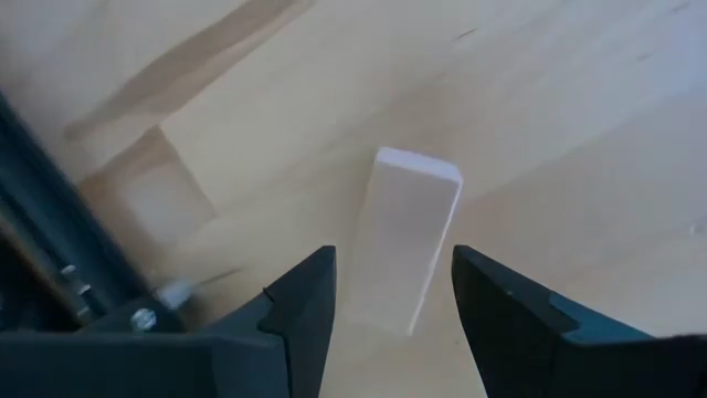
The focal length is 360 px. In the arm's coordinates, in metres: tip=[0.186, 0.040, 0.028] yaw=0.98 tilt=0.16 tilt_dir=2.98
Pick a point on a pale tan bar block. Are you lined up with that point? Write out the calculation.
Pale tan bar block: pixel (403, 234)
Spot straight below the gripper: (388, 231)
Gap right in the picture ≈ 0.006 m
Gap up in the picture ≈ -0.001 m
Picture right, in the arm's axes = (cos(yaw), sin(yaw)) = (cos(0.98), sin(0.98)) = (0.557, 0.830)
Picture up, in the arm's axes = (-sin(yaw), cos(yaw)) = (-0.830, 0.557)
Move = gap right × picture right + gap up × picture up = 0.006 × (0.557, 0.830) + (-0.001) × (-0.830, 0.557) = (0.004, 0.004) m
Goal = tip + move = (0.186, 0.040) + (0.004, 0.004) = (0.190, 0.044) m
Distance to move = √(0.004² + 0.004²) = 0.006 m
Lined up (within 0.02 m)? 0.006 < 0.02, so yes
